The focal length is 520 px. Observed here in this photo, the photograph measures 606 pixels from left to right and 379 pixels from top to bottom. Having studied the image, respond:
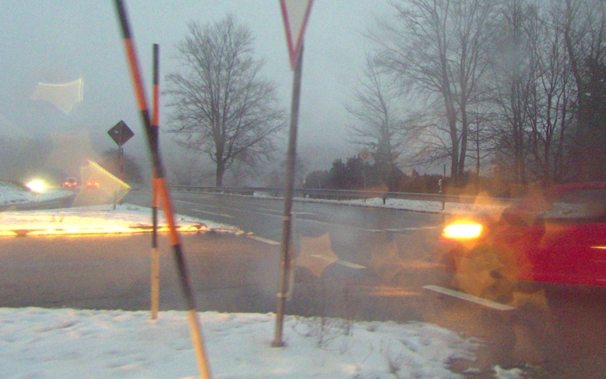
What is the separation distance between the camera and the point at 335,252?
9.41 m

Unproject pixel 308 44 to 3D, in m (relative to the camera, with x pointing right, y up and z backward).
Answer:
(0.04, 1.05, -3.88)

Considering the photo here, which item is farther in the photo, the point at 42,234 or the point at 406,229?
the point at 406,229

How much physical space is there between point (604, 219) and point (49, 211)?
39.8 ft

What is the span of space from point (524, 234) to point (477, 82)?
20.3m

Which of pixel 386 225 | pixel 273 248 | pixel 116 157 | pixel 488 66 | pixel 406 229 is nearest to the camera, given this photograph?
pixel 273 248

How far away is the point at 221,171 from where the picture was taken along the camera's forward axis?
164 feet

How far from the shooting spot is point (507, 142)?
24019 millimetres

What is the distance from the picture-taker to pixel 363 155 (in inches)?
1082

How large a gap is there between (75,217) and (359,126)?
23.7m

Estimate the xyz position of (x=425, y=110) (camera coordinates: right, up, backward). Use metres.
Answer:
(7.60, 4.74, -31.72)

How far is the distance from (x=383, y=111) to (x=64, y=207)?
22.0 m

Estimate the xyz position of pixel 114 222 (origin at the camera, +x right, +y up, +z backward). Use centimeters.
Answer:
(-434, -72, -1225)

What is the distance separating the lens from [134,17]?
94.5 inches

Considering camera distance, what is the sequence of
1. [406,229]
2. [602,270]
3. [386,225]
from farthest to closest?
[386,225], [406,229], [602,270]

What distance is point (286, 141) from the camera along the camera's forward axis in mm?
3799

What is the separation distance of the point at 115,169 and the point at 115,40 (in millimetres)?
15325

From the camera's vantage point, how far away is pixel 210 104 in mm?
49402

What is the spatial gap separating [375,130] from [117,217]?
2297 centimetres

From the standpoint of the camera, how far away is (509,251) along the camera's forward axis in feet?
22.0

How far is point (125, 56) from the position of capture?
2502 mm

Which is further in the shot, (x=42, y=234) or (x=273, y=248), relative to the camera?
(x=42, y=234)
